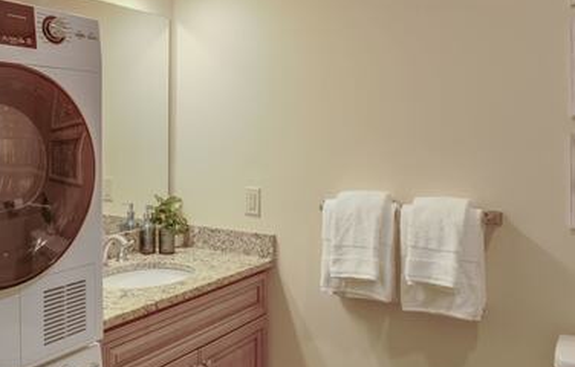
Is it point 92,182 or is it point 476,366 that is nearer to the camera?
point 92,182

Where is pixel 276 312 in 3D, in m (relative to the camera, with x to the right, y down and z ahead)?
(-0.05, 0.57, 2.53)

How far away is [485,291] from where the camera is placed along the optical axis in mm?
2038

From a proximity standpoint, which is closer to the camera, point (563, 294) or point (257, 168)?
point (563, 294)

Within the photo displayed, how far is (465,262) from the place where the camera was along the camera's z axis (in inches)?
77.7

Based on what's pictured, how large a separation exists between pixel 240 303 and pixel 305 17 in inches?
48.9

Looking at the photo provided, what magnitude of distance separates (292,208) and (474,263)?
80cm

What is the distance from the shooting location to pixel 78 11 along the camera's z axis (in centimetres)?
217

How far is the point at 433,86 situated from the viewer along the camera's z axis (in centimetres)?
210

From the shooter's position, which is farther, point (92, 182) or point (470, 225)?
point (470, 225)

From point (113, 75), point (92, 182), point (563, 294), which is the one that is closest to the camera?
point (92, 182)

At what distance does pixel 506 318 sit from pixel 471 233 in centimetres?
35

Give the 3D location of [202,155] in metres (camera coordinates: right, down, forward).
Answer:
(-0.41, -0.14, 2.63)

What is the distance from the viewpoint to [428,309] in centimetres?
204

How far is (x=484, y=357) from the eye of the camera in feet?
6.90

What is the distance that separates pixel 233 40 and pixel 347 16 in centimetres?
57

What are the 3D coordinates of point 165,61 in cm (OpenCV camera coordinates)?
(-60, -60, 265)

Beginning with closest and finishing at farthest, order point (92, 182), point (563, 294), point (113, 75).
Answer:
1. point (92, 182)
2. point (563, 294)
3. point (113, 75)

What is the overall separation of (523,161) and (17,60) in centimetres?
165

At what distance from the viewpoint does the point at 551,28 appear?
189cm

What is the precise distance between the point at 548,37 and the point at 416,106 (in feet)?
1.66

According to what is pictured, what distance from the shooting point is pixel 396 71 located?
217 cm

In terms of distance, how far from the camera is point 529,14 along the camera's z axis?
6.30 ft
